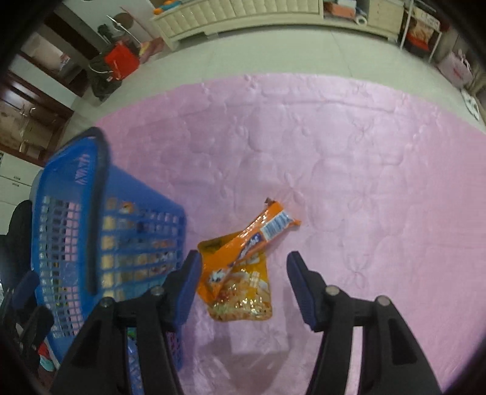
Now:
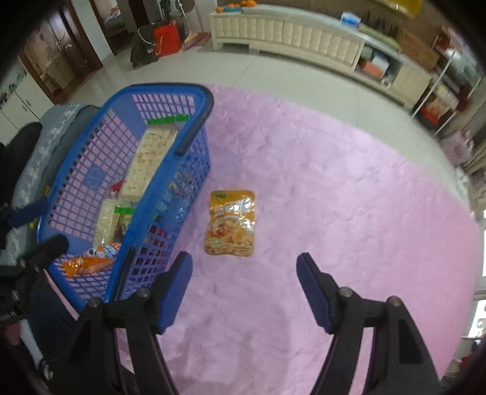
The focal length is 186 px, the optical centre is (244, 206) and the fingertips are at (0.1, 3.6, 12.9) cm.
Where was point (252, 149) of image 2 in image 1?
[233, 168]
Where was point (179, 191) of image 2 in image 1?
[154, 271]
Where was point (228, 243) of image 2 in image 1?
[237, 308]
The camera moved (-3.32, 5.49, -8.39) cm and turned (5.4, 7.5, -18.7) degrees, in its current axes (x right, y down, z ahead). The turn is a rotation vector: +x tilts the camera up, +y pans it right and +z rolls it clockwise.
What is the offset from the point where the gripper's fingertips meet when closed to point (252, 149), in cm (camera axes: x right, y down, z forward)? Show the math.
Match in image 1: (233, 168)
Lens distortion: small
Without the rotation = (233, 168) rotated by (-5.4, -7.5, 18.7) degrees = (219, 180)
Disparity in x = 219 - 252 = -33 px
Pixels from centre = 219 - 244 = -25 px
Depth = (focal length × move right - pixels from centre × move ahead) / disparity = (186 × (-3.32) - (-25) × (-8.39)) / (-33) = (-617.52 - 209.75) / (-33) = -827.27 / (-33) = 25.1 cm
Right of the camera ≈ 1.1 cm
Down from the camera ≈ -7.9 cm
Offset = (right, down, depth) - fingertips = (1.1, -7.9, 25.1) - (0.1, 3.6, 12.9) = (1.0, -11.5, 12.2) cm
Between the fingers? no
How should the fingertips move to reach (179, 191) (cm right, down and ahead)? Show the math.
Match in image 1: (154, 271)
Lens distortion: too large to triangulate
Estimated depth ≈ 18.5 cm
Right of the camera ≈ -6.7 cm
Down from the camera ≈ -1.6 cm
Offset = (right, down, depth) - fingertips = (-6.7, -1.6, 18.5) - (0.1, 3.6, 12.9) = (-6.8, -5.2, 5.6) cm
Between the fingers? no
